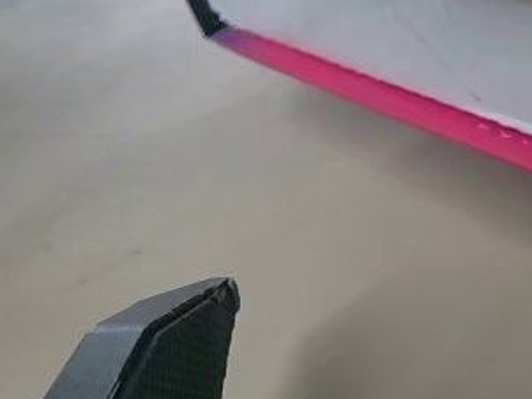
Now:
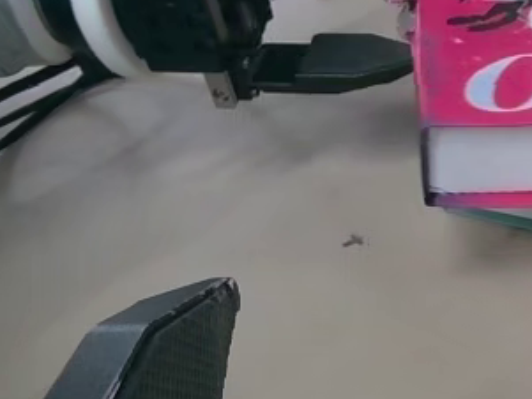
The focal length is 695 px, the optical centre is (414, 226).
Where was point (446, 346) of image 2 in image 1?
out of view
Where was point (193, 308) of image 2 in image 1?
on the gripper
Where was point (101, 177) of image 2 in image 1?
out of view
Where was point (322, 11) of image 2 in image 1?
out of view
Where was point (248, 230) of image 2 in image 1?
out of view
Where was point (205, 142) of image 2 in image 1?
out of view
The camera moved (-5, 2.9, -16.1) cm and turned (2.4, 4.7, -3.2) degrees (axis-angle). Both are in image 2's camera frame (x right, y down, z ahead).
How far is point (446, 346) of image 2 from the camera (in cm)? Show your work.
Match in image 1: out of view, so can't triangulate
Depth ~ 23.4 cm
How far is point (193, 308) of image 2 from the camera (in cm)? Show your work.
Match in image 1: it moves with the camera, so can't triangulate
Depth ~ 8.6 cm
